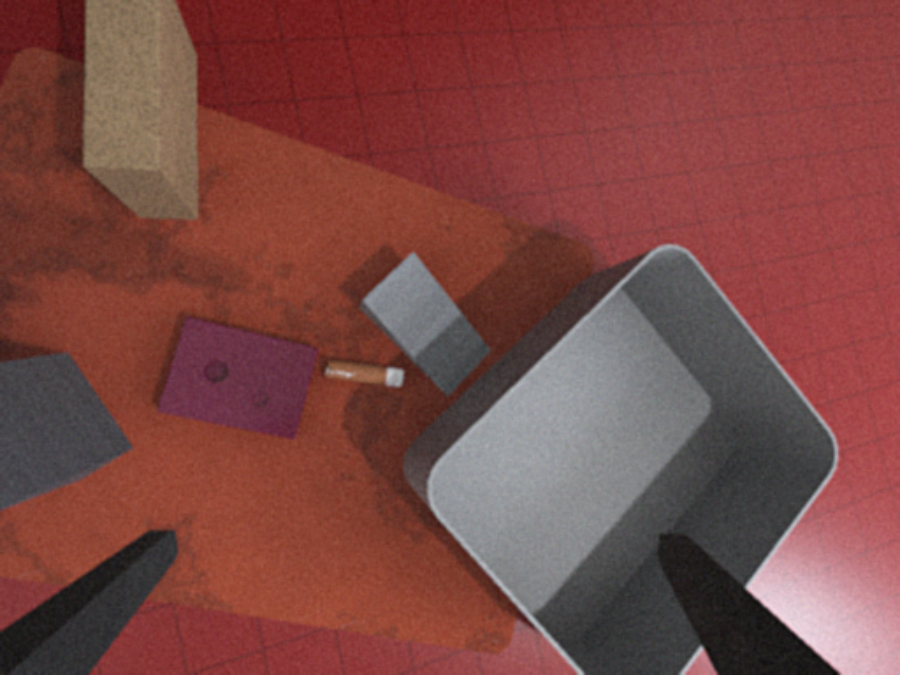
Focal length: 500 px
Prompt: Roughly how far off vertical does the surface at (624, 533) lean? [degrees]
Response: ~90°

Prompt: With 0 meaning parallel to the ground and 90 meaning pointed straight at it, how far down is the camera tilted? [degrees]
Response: ~75°

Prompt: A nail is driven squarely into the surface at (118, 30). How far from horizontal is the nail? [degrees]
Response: ~90°

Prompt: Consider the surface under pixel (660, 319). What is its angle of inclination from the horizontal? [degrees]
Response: ~89°

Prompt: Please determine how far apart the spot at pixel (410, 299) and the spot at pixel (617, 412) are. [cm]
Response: ~16.0 cm

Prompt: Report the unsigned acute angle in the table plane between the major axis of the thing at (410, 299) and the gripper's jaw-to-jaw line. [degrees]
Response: ~44°

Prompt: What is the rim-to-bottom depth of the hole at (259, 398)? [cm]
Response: ~0.3 cm

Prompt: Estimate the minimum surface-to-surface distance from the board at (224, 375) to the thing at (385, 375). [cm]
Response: ~0.7 cm

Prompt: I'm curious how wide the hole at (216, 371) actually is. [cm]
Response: ~1.3 cm

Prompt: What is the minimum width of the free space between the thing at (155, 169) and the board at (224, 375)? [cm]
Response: ~5.7 cm

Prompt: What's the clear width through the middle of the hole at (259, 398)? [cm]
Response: ~0.9 cm

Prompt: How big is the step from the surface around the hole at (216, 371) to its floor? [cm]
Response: ~0.6 cm

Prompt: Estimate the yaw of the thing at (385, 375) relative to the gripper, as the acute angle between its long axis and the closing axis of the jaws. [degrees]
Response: ~7°

